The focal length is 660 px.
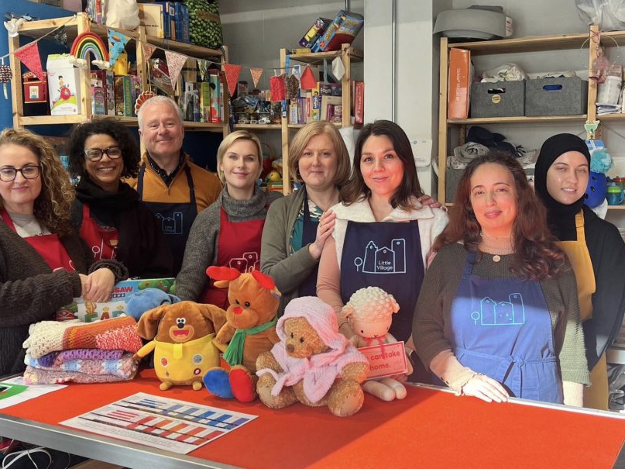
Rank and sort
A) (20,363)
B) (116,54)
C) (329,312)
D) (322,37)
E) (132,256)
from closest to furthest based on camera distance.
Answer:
1. (329,312)
2. (20,363)
3. (132,256)
4. (116,54)
5. (322,37)

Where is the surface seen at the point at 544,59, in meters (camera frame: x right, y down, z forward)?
(1.64, -1.23, 4.73)

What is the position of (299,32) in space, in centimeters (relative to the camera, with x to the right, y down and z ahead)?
(-11, -170, 559)

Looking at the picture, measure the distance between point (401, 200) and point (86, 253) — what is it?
1135mm

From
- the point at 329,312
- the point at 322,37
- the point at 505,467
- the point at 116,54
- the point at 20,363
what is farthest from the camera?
the point at 322,37

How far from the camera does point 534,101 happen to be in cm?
440

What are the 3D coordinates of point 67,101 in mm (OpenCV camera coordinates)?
(-1389, -752, 3726)

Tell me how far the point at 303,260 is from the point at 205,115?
2.92 m

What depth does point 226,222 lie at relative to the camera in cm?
255

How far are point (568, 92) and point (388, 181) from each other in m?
2.60

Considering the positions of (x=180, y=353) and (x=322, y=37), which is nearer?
(x=180, y=353)

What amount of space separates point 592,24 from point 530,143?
871 mm

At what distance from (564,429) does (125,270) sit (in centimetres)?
149

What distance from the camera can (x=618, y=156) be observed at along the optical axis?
4.55m

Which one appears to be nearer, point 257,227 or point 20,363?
point 20,363

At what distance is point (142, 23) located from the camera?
441 centimetres

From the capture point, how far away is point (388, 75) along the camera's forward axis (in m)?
4.76

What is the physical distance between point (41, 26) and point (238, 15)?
245cm

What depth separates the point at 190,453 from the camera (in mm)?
1422

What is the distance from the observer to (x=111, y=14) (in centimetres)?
407

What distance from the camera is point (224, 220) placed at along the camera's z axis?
255 centimetres

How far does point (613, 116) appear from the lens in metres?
4.22
